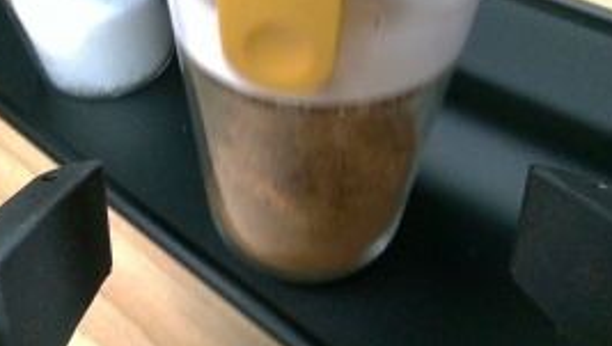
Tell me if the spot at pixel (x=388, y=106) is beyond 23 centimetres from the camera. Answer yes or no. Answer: no
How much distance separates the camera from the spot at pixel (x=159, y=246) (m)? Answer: 0.166
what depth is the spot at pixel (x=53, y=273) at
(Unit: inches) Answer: 2.9
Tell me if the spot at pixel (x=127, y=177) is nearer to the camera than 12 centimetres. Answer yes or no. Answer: no
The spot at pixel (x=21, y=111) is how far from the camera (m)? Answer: 0.193
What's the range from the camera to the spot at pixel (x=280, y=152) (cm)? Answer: 11.0
